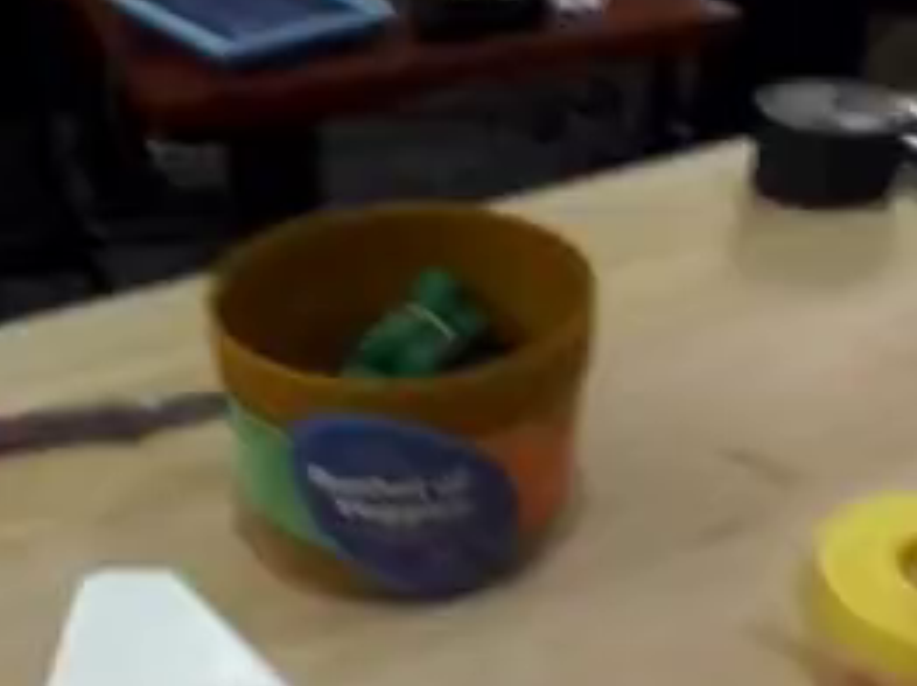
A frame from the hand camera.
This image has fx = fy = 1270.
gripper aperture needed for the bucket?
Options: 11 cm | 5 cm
11 cm
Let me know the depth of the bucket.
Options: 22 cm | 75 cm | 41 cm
41 cm
